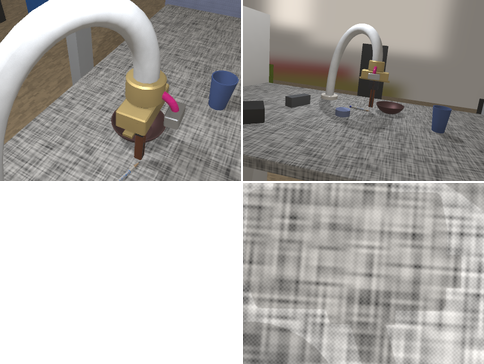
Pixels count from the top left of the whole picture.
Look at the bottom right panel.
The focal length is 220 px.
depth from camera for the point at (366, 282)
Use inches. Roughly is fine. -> around 6 in
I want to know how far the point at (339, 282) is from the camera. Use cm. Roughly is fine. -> around 16 cm
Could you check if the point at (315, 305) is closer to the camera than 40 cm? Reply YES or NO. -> YES
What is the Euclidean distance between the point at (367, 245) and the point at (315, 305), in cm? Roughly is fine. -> around 6 cm
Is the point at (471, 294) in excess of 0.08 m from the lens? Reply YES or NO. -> YES
